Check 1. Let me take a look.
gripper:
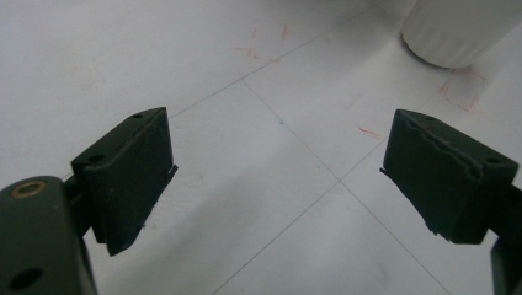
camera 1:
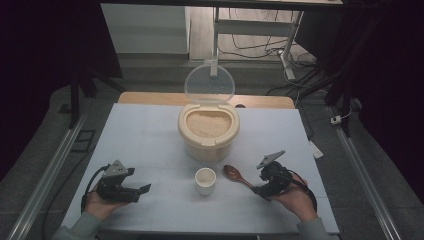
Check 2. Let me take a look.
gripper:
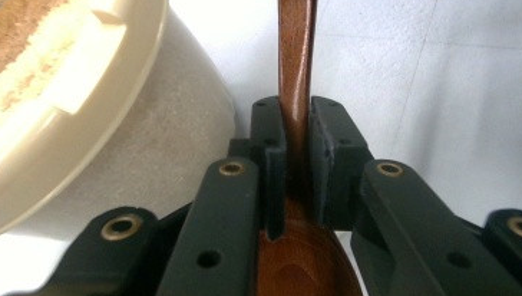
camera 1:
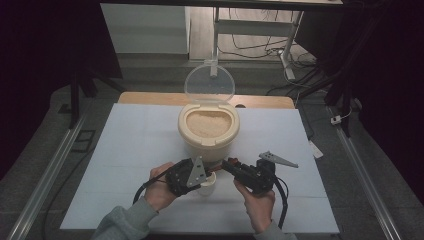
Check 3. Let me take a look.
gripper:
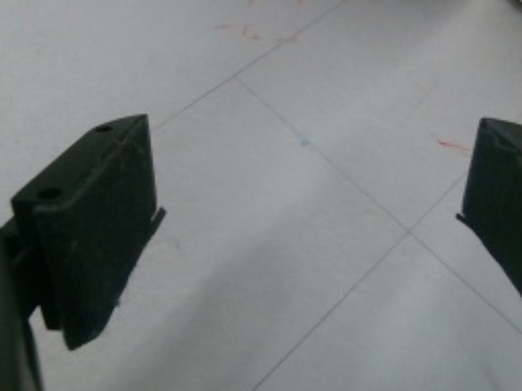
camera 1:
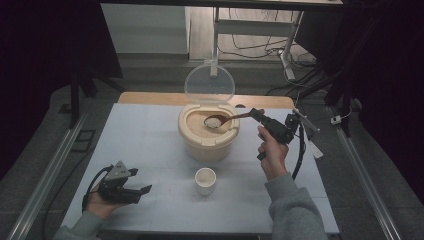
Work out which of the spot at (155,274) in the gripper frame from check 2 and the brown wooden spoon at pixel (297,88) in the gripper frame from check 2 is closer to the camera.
The spot at (155,274) in the gripper frame from check 2.
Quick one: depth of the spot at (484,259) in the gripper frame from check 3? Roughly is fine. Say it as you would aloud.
Six inches.
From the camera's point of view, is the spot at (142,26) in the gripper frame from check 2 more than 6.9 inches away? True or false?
False.
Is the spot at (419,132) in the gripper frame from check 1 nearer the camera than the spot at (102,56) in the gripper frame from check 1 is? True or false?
True.
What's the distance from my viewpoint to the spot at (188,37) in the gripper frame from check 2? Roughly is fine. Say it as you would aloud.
Eight inches.
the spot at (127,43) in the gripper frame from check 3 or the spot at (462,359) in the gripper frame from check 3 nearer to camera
The spot at (462,359) in the gripper frame from check 3.
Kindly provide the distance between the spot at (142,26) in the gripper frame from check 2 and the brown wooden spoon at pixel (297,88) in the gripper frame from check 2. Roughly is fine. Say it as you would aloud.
Three inches.
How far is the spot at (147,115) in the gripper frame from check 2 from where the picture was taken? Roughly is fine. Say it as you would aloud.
Six inches.
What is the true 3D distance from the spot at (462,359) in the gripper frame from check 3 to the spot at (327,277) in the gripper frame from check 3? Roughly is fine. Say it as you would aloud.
Two inches.
